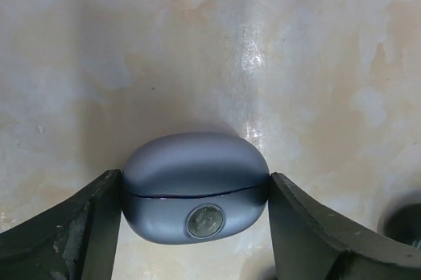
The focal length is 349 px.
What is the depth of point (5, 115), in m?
0.134
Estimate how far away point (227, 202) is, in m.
0.136
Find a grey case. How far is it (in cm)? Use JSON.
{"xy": [195, 181], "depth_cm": 13.1}
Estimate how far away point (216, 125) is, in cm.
15.8
